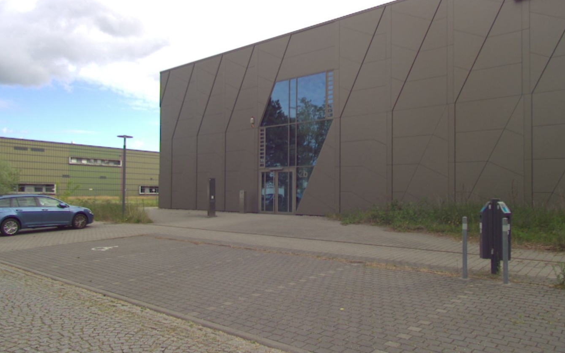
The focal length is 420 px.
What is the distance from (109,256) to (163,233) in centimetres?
511

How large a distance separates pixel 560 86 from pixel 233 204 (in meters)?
17.3

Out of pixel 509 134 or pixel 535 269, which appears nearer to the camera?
pixel 535 269

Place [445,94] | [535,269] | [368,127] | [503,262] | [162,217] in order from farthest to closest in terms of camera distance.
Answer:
[162,217] → [368,127] → [445,94] → [535,269] → [503,262]

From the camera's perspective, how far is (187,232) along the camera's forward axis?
1578 cm

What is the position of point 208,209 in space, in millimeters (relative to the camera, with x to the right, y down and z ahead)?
(-4846, 2059, 27271)

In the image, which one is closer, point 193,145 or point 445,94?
point 445,94

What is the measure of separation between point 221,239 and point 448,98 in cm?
1132

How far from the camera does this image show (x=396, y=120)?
1953 centimetres

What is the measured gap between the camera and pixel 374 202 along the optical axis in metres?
20.0

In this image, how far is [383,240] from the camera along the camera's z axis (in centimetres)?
1320

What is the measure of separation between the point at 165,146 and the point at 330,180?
46.6 ft

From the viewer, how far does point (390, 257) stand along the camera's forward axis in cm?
1005

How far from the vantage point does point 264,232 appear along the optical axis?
15758mm

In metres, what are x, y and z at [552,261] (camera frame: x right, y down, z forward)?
(5.92, 1.83, 9.52)

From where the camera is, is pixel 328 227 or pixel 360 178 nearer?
pixel 328 227

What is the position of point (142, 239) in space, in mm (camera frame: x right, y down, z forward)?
(-4778, 2098, 14194)

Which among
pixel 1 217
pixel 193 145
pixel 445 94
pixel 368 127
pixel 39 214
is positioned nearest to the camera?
pixel 1 217

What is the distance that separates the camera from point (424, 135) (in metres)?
18.7

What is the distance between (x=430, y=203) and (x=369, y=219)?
2.73 metres

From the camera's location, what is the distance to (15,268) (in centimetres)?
903

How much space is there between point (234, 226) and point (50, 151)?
231 feet

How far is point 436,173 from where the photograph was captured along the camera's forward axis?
18363 millimetres
